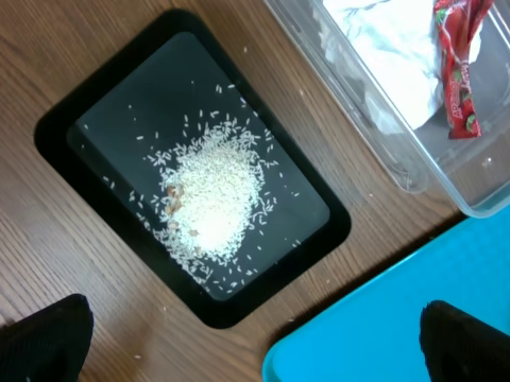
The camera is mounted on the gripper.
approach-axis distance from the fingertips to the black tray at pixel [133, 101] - 10.9 inches.
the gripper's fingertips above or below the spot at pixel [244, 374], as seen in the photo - Above.
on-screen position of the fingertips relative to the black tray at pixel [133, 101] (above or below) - Below.
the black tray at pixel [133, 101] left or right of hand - Left.
